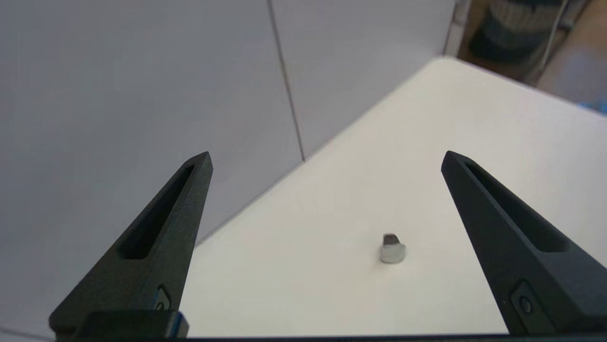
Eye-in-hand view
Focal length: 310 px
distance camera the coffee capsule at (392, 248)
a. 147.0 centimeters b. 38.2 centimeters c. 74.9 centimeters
b
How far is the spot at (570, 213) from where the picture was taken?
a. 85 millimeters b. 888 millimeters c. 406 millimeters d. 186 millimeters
c
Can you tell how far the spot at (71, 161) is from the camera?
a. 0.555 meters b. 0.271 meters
b
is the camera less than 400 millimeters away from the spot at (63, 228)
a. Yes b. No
a
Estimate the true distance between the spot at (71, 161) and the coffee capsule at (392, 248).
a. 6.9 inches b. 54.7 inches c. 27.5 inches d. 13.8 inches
d
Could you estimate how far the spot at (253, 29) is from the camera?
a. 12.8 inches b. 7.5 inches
a
